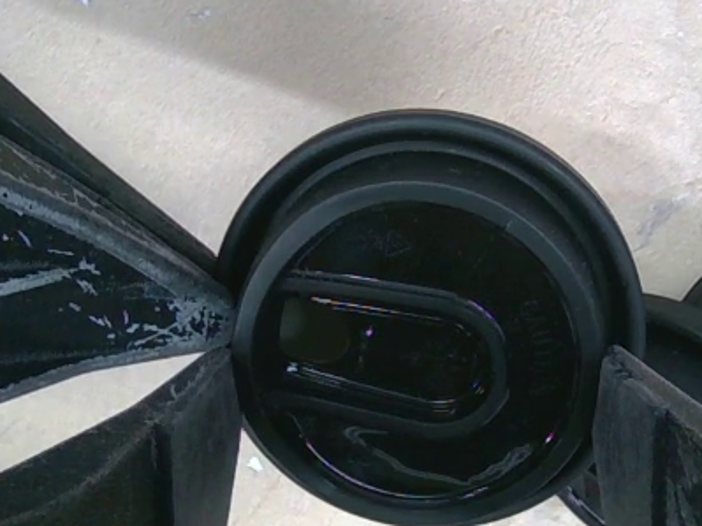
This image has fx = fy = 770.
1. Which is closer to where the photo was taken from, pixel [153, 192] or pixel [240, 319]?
pixel [240, 319]
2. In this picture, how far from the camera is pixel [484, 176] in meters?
0.137
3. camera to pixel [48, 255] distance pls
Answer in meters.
0.127
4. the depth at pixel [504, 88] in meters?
0.225
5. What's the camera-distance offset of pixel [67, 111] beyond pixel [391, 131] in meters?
0.111
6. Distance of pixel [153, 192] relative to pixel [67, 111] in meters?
0.036
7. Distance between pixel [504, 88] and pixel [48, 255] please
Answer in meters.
0.145
